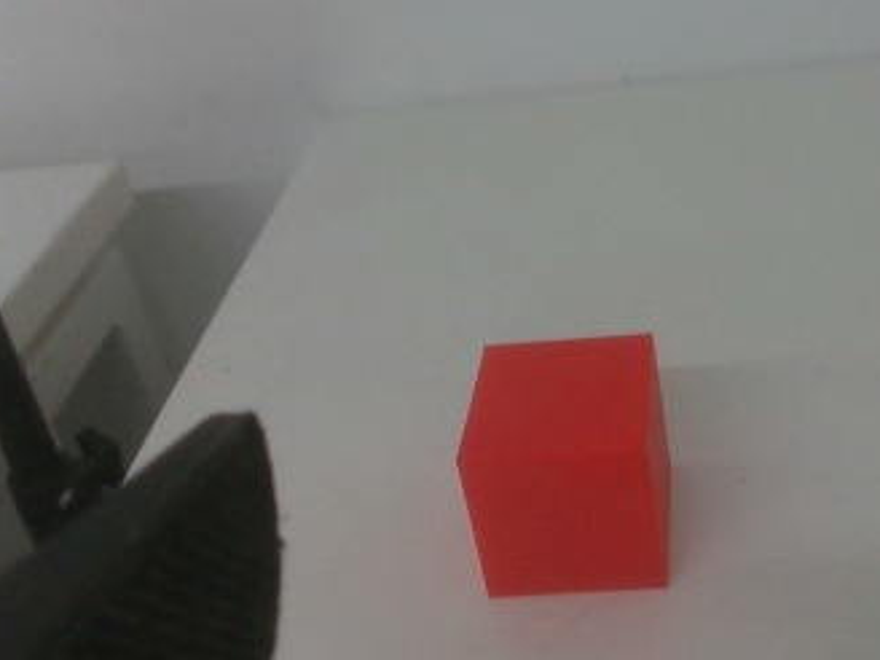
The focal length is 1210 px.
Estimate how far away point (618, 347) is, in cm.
36.6
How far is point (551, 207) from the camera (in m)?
0.56
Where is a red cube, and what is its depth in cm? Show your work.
Pixel: (559, 457)
Endpoints: (555, 343), (571, 589)
Size in the image = √((571 - 555)² + (589 - 343)²) = 247 px
True size ≈ 7.0 cm
Distance = focal length × true size / size in the image = 1210 × 7.0 / 247 = 34.3 cm
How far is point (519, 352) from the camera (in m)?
0.37
